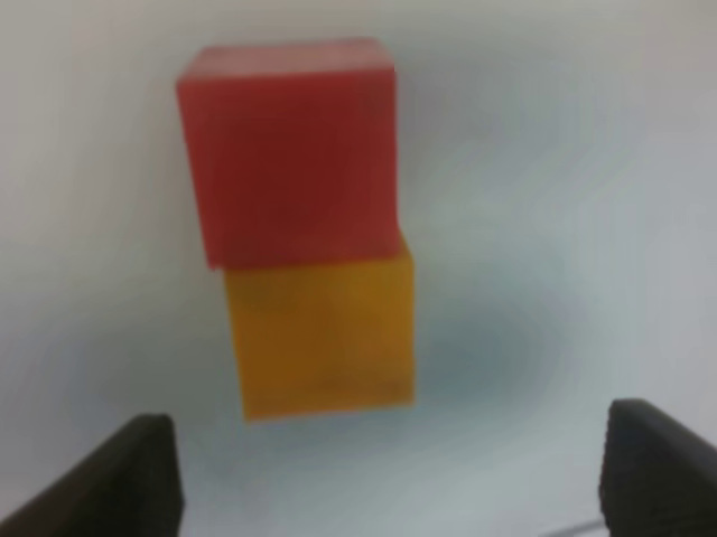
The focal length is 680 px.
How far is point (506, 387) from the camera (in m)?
0.210
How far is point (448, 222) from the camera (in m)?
0.182
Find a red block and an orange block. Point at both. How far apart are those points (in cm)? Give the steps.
Red block: at (289, 123), depth ~ 12.6 cm
Orange block: at (325, 330), depth ~ 14.6 cm
Gap across the image ~ 4.0 cm
Depth gap = 14.6 - 12.6 = 2.0 cm
Total distance = sqrt(gap across the image**2 + depth gap**2) = sqrt(4.0**2 + 2.0**2) = 4.5 cm
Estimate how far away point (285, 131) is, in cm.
12.6
